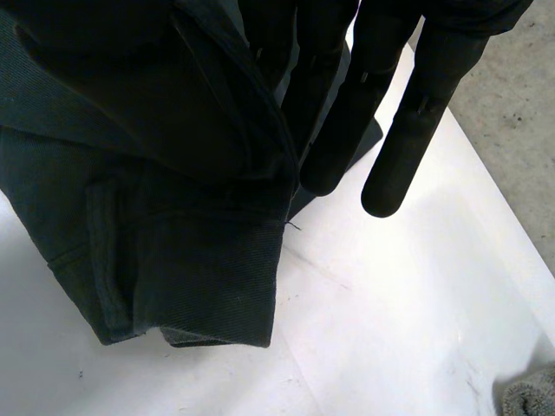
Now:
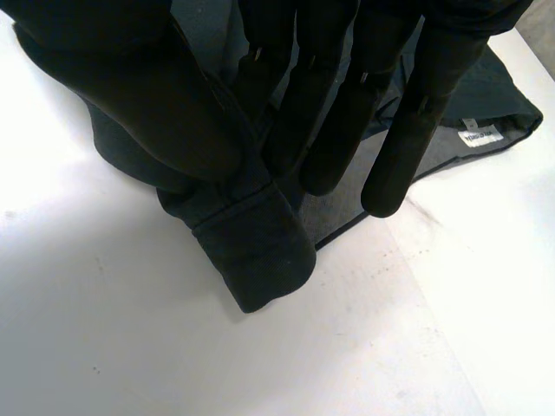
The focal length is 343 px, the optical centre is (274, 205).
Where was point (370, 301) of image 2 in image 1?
[225, 363]
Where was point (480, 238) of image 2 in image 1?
[356, 273]
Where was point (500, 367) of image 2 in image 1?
[363, 403]
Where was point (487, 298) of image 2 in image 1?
[357, 335]
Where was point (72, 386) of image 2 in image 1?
out of view
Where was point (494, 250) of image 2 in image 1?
[369, 283]
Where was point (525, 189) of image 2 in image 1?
[407, 215]
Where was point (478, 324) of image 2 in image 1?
[344, 364]
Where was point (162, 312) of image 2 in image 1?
out of view
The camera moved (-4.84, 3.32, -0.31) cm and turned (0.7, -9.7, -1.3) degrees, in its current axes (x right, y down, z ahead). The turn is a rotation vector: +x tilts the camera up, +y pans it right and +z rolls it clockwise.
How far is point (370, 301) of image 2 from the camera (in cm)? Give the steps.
Same point in image 1: (225, 363)
Lens distortion: small
Corrected for the turn = (225, 363) rotated by (-0.7, 9.7, 1.3) degrees = (280, 366)
Disparity in x = 280 - 370 = -90 px
Pixels from centre = 280 - 274 = 6 px
Depth = (focal length * move right - pixels from centre * move ahead) / disparity = (343 * (-4.84) - 6 * (-0.31)) / (-90) = (-1660.12 - (-1.86)) / (-90) = -1658.26 / (-90) = 18.4 cm
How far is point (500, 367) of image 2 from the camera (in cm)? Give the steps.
Same point in image 1: (363, 403)
Lens distortion: small
Corrected for the turn = (363, 403) rotated by (-0.7, 9.7, 1.3) degrees = (424, 424)
Disparity in x = 424 - 500 = -76 px
Pixels from centre = 424 - 274 = 150 px
Depth = (focal length * move right - pixels from centre * move ahead) / disparity = (343 * (-4.84) - 150 * (-0.31)) / (-76) = (-1660.12 - (-46.5)) / (-76) = -1613.62 / (-76) = 21.2 cm
